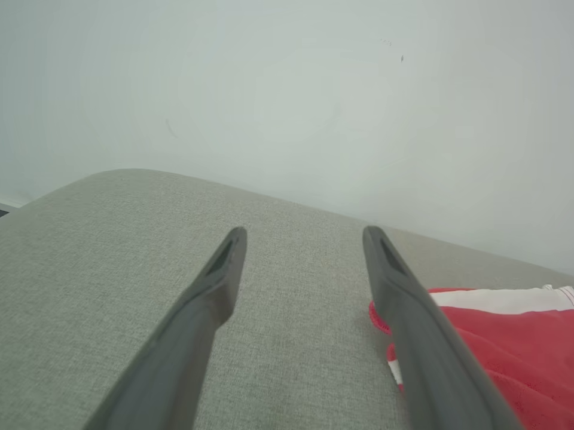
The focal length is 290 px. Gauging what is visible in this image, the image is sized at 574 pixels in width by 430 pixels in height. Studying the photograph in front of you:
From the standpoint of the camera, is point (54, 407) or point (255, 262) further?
point (255, 262)

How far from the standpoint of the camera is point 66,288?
0.234m

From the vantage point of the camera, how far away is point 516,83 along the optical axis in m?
0.484

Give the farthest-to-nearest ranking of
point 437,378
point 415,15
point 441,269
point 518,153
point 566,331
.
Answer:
point 518,153, point 415,15, point 441,269, point 566,331, point 437,378

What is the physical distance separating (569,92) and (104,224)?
75.4 cm

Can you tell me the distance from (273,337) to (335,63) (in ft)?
1.573

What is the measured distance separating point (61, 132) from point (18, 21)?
0.697ft

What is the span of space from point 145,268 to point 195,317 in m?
0.222

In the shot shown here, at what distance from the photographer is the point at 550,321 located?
0.279m

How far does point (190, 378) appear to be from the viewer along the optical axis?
6.4cm

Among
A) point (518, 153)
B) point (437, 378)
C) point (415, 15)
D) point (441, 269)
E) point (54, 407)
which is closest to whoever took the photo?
point (437, 378)

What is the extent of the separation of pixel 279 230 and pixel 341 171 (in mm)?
289

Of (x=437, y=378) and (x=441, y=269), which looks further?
(x=441, y=269)

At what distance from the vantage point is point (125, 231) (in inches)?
12.19

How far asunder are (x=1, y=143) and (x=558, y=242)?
4.254 ft

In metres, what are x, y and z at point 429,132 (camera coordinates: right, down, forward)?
(0.273, -0.158, 0.542)

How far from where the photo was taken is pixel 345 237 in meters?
0.382

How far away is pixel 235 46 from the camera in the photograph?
52.8 centimetres

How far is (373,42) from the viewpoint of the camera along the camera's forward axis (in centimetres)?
49.4

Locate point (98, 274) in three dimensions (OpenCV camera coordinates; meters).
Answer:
(-0.162, 0.051, 0.251)

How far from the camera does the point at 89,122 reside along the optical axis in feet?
2.065

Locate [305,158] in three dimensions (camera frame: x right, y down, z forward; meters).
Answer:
(0.040, -0.116, 0.598)
